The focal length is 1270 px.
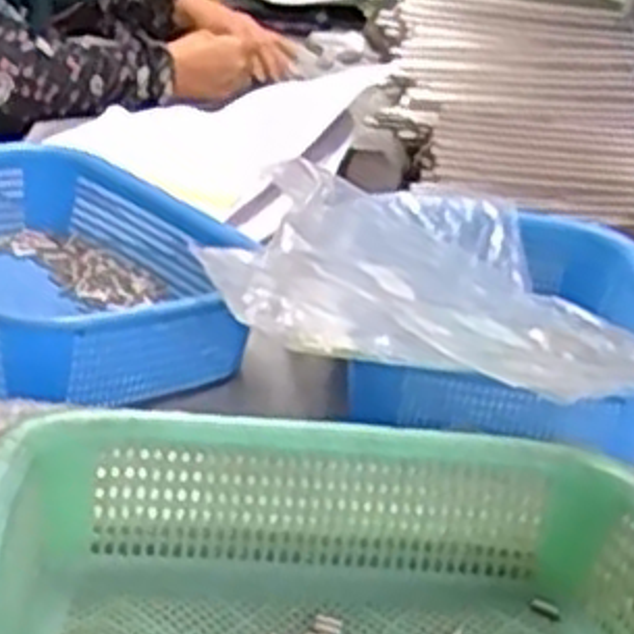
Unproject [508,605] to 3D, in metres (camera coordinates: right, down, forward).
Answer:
(0.089, 0.135, 0.589)

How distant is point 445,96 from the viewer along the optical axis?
126.5 centimetres

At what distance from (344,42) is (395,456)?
119.7 centimetres

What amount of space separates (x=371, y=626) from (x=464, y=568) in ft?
0.199

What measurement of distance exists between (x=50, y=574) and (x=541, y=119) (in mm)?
800

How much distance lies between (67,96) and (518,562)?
0.785 meters

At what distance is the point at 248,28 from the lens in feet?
4.783

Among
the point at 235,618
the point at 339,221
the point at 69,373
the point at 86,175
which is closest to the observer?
the point at 235,618

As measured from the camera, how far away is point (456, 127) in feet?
3.942

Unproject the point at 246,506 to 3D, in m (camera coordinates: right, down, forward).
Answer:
(-0.032, 0.086, 0.571)

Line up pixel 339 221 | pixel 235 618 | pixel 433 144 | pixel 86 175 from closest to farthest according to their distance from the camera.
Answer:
pixel 235 618
pixel 339 221
pixel 86 175
pixel 433 144

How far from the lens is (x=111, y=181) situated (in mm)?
902

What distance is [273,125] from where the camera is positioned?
1.214 m

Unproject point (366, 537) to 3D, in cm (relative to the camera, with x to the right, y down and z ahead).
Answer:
(2.3, 10.2, 58.3)

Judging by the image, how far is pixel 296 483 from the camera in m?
0.573

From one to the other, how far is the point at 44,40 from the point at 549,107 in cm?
48.6

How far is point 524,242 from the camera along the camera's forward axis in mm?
910

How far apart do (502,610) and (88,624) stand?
0.629 ft

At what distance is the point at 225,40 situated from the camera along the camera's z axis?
1.402 metres

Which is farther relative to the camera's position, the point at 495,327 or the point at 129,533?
the point at 495,327

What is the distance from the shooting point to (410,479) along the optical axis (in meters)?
0.580

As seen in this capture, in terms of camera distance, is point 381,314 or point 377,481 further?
point 381,314

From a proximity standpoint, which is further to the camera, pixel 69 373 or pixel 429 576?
pixel 69 373
